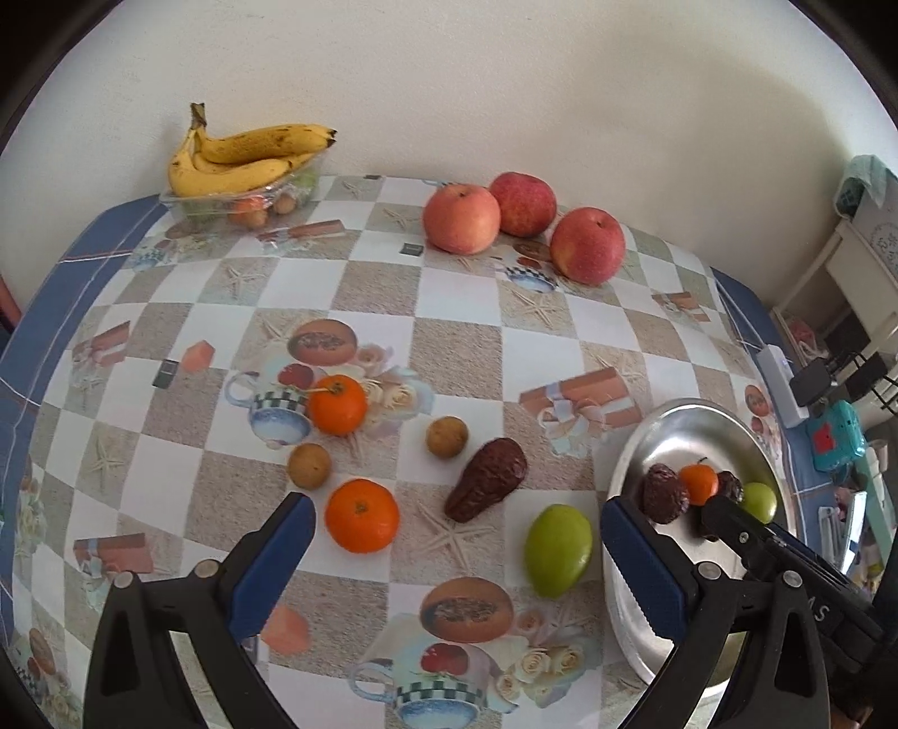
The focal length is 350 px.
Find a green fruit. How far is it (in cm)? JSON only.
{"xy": [559, 538], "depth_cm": 16.4}
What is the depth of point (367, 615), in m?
0.154
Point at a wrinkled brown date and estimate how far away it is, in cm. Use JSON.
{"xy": [497, 469], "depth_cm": 17.9}
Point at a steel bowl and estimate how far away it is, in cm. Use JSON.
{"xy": [684, 431], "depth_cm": 23.5}
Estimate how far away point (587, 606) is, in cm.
17.3
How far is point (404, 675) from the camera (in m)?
0.138
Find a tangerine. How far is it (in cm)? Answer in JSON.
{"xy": [363, 512], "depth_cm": 15.5}
